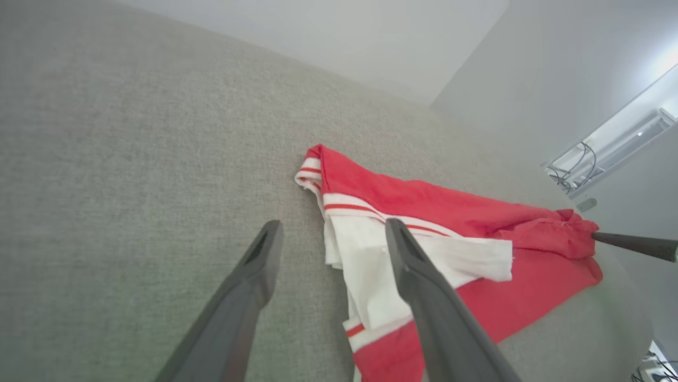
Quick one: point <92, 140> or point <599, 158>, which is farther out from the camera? point <599, 158>
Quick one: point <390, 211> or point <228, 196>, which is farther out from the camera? point <390, 211>
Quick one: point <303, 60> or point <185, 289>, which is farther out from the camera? point <303, 60>
